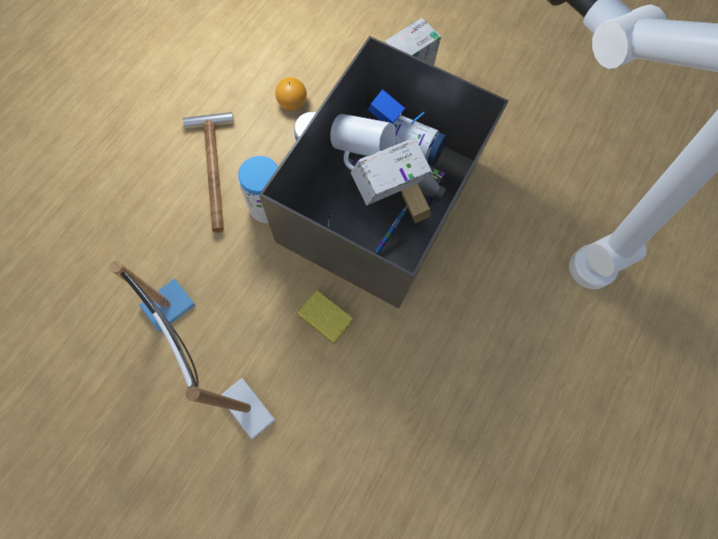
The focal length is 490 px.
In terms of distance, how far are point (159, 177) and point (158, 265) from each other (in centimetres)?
20.8

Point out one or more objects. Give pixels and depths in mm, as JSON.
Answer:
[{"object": "jar", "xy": [423, 136], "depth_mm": 1000}, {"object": "hammer", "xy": [212, 160], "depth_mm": 1077}, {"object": "sponge", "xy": [325, 316], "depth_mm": 965}, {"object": "pen", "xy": [390, 230], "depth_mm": 1027}]

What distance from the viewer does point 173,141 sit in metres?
1.118

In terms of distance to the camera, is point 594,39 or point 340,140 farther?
point 340,140

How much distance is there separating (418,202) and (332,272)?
238 mm

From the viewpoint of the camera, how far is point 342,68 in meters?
1.199

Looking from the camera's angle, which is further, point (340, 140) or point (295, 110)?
point (295, 110)

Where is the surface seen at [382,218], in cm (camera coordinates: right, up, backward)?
(5.2, 11.1, -107.2)

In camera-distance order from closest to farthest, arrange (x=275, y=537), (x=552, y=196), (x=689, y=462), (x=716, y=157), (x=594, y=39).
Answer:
(x=716, y=157)
(x=594, y=39)
(x=275, y=537)
(x=689, y=462)
(x=552, y=196)

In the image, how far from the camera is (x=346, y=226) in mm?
1063

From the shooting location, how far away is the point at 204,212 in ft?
3.493

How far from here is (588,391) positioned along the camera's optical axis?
97.2 cm

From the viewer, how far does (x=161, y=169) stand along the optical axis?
1094mm

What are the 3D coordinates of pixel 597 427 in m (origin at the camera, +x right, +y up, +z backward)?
(0.464, -0.307, -0.950)

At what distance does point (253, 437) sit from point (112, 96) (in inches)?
33.46

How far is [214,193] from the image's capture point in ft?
3.451

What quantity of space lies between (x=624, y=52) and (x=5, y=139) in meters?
1.254

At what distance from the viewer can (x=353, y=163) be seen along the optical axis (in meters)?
1.037
